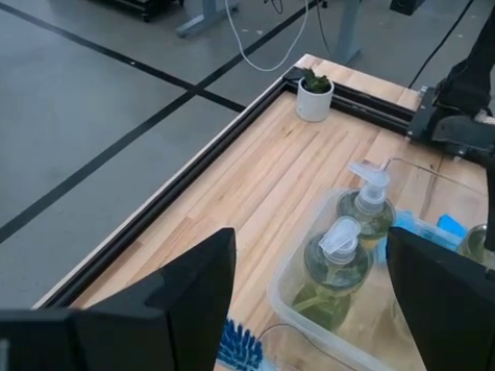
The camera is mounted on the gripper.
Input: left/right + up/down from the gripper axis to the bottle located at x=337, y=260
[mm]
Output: It's 37mm right and 108mm down in the gripper's frame.
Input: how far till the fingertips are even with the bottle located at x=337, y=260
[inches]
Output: Looks like 6.4in.
